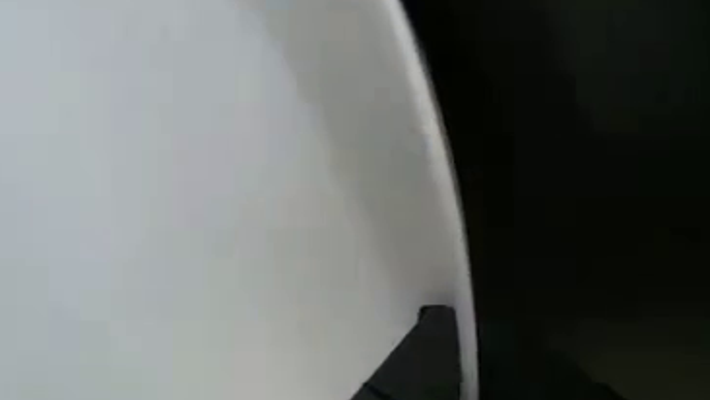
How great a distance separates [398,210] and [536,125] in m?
0.030

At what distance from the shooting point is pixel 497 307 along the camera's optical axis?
124 mm

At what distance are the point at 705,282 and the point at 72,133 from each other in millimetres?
144

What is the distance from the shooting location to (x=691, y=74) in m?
0.096

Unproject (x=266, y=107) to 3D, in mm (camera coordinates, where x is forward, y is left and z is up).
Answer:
(134, 18, 19)

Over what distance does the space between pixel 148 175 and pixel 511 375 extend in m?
0.103

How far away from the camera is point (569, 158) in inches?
4.32

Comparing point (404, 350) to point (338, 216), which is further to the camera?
point (338, 216)

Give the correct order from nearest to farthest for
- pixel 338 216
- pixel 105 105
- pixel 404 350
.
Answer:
pixel 404 350
pixel 338 216
pixel 105 105

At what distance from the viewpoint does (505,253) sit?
0.120 m

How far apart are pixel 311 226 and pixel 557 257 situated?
0.165 ft

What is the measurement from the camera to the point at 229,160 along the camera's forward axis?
141mm

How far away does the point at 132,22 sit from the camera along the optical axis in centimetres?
14.6

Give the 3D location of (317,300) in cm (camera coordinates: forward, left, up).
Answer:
(13.4, 0.8, -2.1)

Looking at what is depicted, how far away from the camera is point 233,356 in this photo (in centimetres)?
14.6

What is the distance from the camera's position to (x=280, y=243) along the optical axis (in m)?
0.137

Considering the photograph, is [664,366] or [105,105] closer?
[664,366]

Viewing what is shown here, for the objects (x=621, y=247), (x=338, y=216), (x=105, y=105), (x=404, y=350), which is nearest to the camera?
(x=404, y=350)

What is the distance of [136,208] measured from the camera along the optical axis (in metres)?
0.155

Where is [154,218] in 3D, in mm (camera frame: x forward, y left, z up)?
(153, 47, -5)

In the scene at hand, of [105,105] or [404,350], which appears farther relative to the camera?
[105,105]

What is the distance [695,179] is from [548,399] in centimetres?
5.3

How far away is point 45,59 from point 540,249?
0.125 meters
